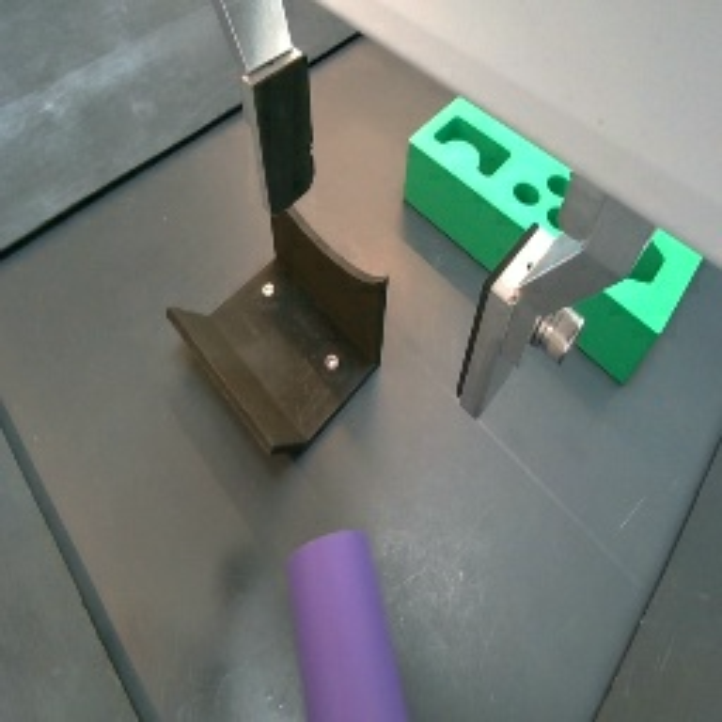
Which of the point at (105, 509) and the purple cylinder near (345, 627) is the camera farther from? point at (105, 509)
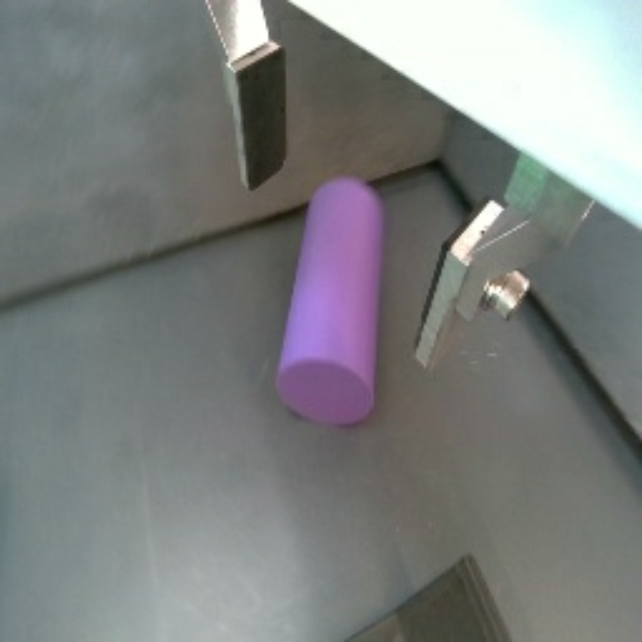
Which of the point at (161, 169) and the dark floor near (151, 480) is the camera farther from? point at (161, 169)
